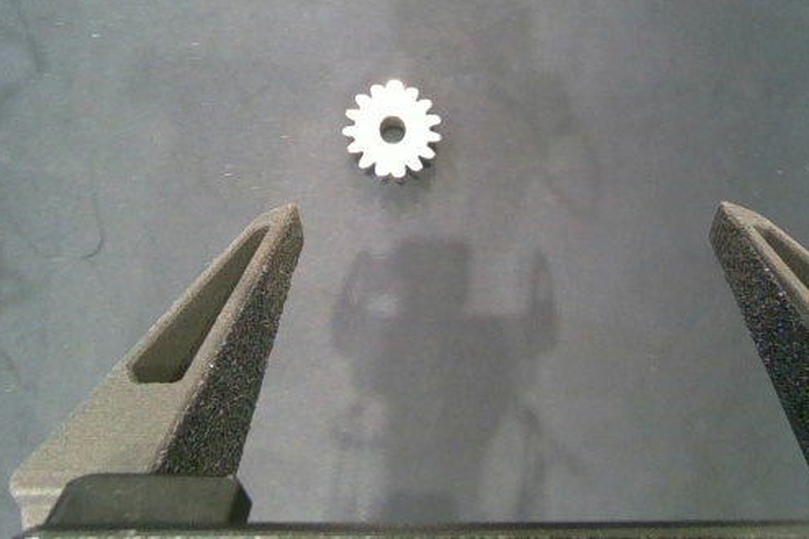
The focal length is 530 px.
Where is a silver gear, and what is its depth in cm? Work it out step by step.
Pixel: (390, 107)
Endpoints: (370, 94), (416, 171)
Size in pixels = sqrt((416 - 370)**2 + (171 - 94)**2) = 90 px
Real size ~ 4.8 cm
Depth = focal length * real size / size in pixels = 530 * 4.8 / 90 = 28.3 cm
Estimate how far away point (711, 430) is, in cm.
33.6
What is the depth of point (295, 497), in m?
0.31
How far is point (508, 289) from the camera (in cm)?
32.0
